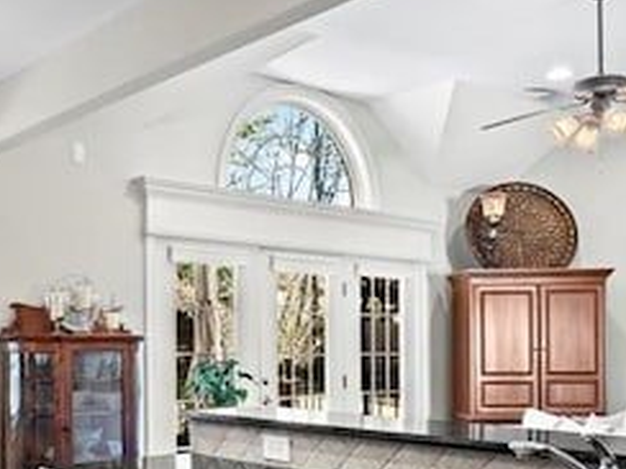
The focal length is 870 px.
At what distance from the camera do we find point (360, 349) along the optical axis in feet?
22.1

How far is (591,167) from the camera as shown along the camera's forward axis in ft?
24.8

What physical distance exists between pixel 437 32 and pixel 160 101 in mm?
1667

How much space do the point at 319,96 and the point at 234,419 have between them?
3953 mm

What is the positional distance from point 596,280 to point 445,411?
1553mm

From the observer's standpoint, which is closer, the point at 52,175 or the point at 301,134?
the point at 52,175

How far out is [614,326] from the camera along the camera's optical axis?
7.29 metres

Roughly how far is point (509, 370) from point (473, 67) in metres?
2.39

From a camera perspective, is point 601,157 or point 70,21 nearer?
point 70,21

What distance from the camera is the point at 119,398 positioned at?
16.1 ft

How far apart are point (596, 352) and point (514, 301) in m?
0.71

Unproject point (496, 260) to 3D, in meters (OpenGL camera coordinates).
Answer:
(1.45, -0.24, -7.36)

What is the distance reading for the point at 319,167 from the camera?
6.77 m

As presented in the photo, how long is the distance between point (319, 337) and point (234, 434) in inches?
136

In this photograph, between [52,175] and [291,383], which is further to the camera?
[291,383]

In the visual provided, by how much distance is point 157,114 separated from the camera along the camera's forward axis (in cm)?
553

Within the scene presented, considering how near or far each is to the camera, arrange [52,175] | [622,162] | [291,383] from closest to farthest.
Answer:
[52,175] → [291,383] → [622,162]

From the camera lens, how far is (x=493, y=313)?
704cm

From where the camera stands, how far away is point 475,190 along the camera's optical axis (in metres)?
7.65

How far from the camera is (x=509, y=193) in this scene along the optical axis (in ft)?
24.5

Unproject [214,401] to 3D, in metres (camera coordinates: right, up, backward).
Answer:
(-0.61, -1.03, -5.25)

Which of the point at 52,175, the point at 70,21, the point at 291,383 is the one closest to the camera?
the point at 70,21

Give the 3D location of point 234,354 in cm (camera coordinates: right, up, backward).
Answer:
(-54, -84, -594)
